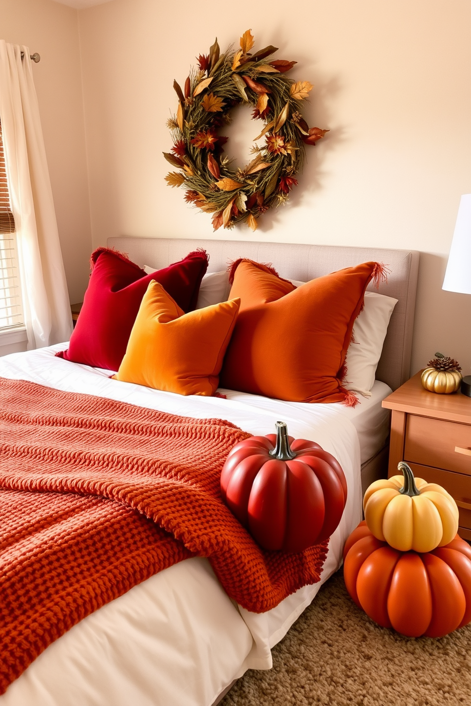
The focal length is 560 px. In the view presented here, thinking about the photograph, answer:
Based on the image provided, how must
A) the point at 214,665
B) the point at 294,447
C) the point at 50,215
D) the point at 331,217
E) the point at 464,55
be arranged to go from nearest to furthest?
the point at 214,665 < the point at 294,447 < the point at 464,55 < the point at 331,217 < the point at 50,215

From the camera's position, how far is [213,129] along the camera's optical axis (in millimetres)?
2793

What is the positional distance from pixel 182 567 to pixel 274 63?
7.31ft

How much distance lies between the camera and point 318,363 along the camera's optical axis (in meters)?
2.06

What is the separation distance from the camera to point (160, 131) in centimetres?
310

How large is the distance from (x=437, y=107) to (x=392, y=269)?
65 centimetres

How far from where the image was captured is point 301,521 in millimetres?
1316

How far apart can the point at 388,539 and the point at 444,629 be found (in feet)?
0.93

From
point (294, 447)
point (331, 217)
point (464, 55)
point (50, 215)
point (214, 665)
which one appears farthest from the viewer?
point (50, 215)

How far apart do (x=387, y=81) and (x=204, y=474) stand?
6.04 ft

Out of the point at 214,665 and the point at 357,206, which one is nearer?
the point at 214,665

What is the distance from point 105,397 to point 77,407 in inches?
6.7

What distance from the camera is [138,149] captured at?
3.23 metres

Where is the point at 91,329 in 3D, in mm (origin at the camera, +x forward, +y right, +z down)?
(2500, -639, -107)

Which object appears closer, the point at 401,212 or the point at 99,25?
the point at 401,212

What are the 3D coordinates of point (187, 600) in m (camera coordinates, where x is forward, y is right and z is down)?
(1.17, -0.10, 0.51)

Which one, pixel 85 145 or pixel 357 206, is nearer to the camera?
pixel 357 206

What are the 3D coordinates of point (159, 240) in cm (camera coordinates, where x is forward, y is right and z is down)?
(310, -42, -62)

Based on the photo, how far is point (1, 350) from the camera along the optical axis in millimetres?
3131

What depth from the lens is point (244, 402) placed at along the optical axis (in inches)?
80.2

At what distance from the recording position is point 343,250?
2.46 metres

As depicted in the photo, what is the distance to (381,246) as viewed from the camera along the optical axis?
2461mm

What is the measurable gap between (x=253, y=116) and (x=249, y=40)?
0.32 metres
